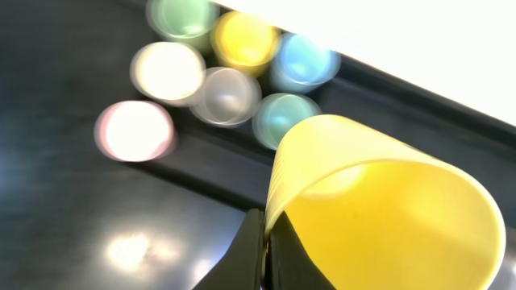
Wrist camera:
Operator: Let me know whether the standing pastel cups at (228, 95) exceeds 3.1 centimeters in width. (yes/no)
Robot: Yes.
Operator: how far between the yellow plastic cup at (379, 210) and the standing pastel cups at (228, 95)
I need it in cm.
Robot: 24.3 centimeters.
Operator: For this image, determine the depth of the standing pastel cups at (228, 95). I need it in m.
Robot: 0.341 meters.
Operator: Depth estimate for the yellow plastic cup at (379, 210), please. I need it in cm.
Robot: 14.5 centimeters.
